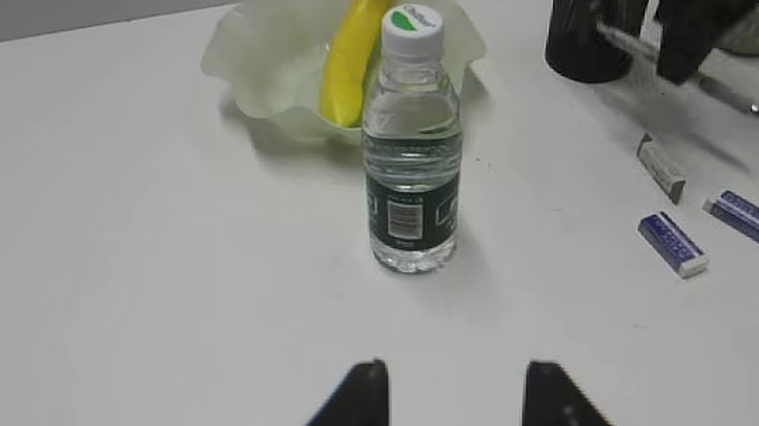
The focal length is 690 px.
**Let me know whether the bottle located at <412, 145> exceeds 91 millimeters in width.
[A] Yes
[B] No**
B

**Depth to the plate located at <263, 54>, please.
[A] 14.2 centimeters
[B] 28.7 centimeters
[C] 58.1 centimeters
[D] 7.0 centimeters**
C

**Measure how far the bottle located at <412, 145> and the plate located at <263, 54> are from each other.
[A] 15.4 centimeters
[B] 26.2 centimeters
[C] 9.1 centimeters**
B

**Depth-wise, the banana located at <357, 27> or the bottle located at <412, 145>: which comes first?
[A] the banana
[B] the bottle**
B

